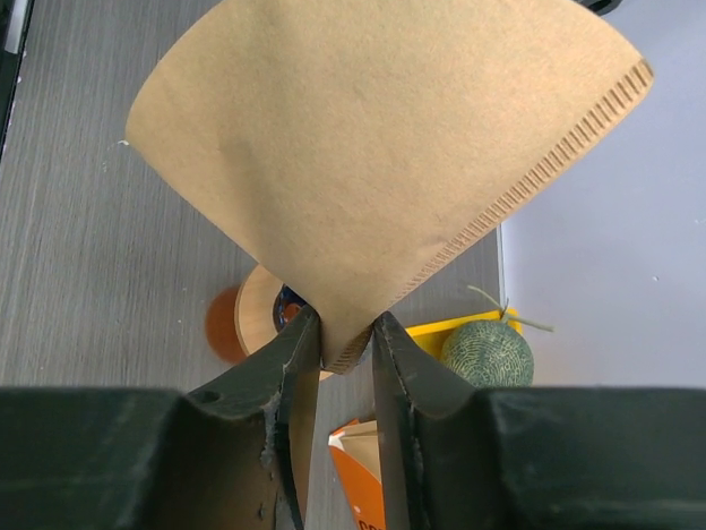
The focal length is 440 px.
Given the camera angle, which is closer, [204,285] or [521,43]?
[521,43]

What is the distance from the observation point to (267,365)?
0.092 m

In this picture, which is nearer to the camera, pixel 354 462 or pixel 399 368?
pixel 399 368

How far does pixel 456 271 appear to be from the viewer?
2.361ft

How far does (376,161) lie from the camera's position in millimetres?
113

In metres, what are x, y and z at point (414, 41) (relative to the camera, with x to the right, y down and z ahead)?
(0.014, -0.052, 0.103)

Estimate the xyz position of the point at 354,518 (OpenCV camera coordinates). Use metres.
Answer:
(0.002, 0.311, 0.541)

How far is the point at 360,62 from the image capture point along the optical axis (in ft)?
0.352

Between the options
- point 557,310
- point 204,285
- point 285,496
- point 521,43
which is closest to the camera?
point 285,496

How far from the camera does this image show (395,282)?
0.410 feet

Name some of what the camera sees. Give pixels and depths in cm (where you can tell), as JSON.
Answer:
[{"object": "dripper", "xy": [287, 305], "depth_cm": 40.1}, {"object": "orange-and-white carton", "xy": [375, 479]}]

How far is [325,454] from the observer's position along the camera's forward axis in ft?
1.759

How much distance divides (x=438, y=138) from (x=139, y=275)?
0.424 meters

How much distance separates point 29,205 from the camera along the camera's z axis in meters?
0.410

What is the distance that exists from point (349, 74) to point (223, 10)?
0.037 metres

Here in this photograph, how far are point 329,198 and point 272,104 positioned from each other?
0.095 ft

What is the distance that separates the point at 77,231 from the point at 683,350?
2.369 ft

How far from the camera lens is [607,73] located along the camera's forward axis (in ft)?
0.310
